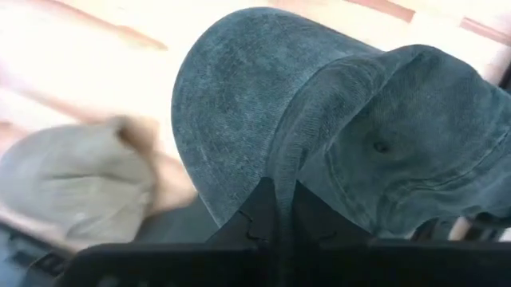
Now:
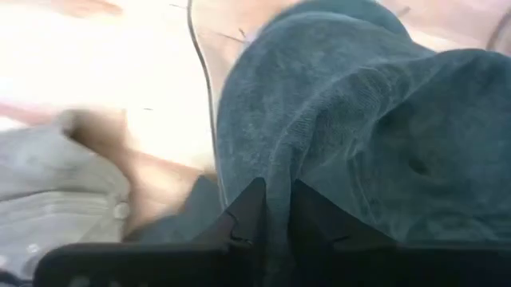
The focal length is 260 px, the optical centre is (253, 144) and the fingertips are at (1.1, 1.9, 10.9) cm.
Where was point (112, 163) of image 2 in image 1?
[143, 160]
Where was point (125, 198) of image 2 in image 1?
[149, 189]
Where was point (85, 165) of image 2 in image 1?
[124, 159]
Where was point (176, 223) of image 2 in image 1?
[186, 213]
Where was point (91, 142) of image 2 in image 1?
[128, 142]
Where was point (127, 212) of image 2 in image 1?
[149, 199]
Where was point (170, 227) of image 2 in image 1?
[180, 215]
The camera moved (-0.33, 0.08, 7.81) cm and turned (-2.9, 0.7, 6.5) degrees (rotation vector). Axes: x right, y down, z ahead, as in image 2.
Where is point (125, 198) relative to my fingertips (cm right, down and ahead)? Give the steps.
Same point in image 1: (149, 189)
Lens distortion: small
Without the rotation = (149, 189) rotated by (2.9, -0.7, -6.5) degrees = (151, 187)
Shift in x = 151 - 125 = 26 px
Pixels from centre = 151 - 253 = -102 px
Depth = (focal length * move right - pixels from centre * move ahead) / shift = (260 * (-0.33) - (-102) * 7.81) / 26 = (-85.8 - (-796.62)) / 26 = 710.82 / 26 = 27.3 cm
Right of the camera ~ -13.6 cm
Down from the camera ~ 5.7 cm
Offset = (right, down, depth) - fingertips = (-13.6, 5.7, 27.3) - (1.1, 1.9, 10.9) = (-14.7, 3.8, 16.4) cm
Between the fingers? no
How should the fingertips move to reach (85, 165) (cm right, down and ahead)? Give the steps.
Same point in image 1: (124, 159)
Lens distortion: small
Without the rotation = (124, 159) rotated by (2.9, -0.7, -6.5) degrees = (122, 161)
Shift in x = 122 - 85 = 37 px
Pixels from centre = 122 - 253 = -131 px
Depth = (focal length * move right - pixels from centre * move ahead) / shift = (260 * (-0.33) - (-131) * 7.81) / 37 = (-85.8 - (-1023.11)) / 37 = 937.31 / 37 = 25.3 cm
Right of the camera ~ -16.6 cm
Down from the camera ~ 2.0 cm
Offset = (right, down, depth) - fingertips = (-16.6, 2.0, 25.3) - (1.1, 1.9, 10.9) = (-17.7, 0.1, 14.4) cm
Between the fingers? no
